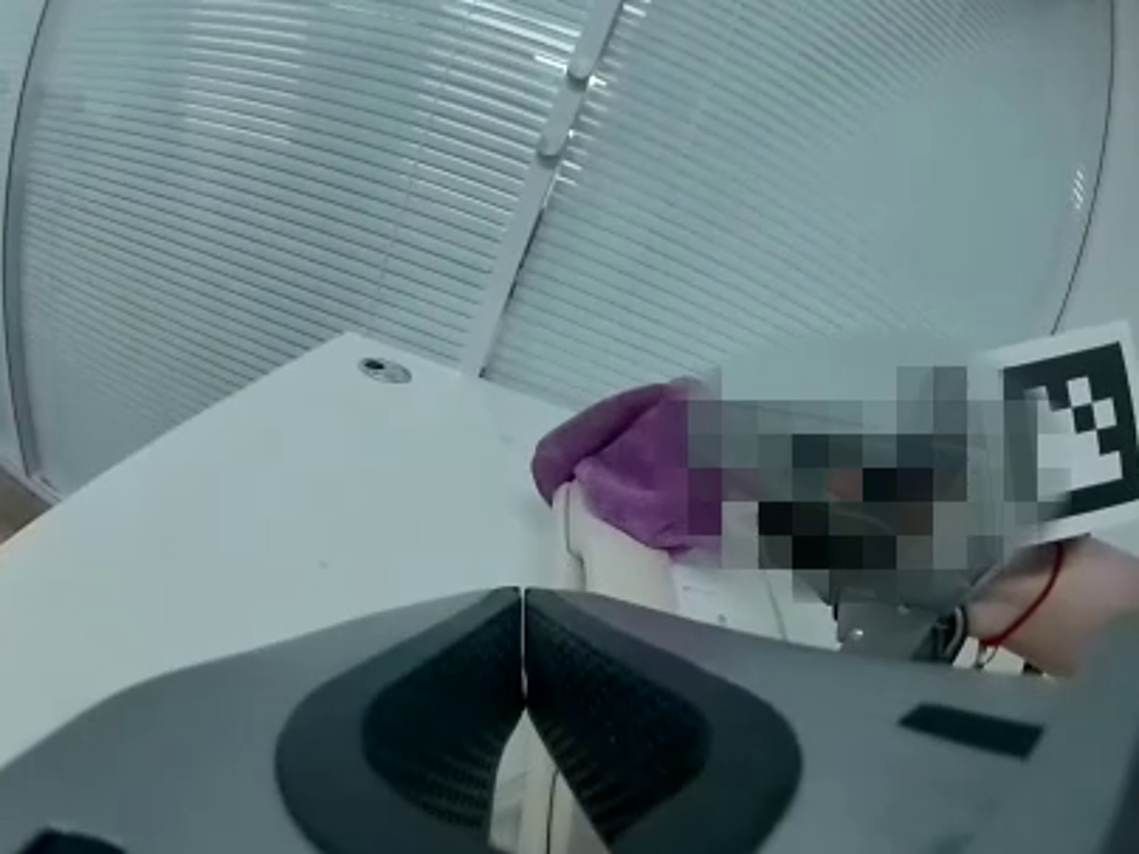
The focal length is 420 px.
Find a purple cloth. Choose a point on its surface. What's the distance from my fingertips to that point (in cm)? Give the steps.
Where the fingertips would meet: pixel (558, 575), depth ≈ 11.0 cm
Purple cloth: pixel (621, 446), depth ≈ 23.8 cm
Forward = object depth - fingertip depth = 23.8 - 11.0 = 12.8 cm
Right of the fingertips ≈ 4.5 cm
Down from the fingertips ≈ -1.5 cm
Total distance = √(forward² + right² + down²) = √(12.8² + 4.5² + (-1.5)²) = 13.7 cm
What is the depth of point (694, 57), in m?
0.48
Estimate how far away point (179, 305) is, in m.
0.61
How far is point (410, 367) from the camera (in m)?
0.57
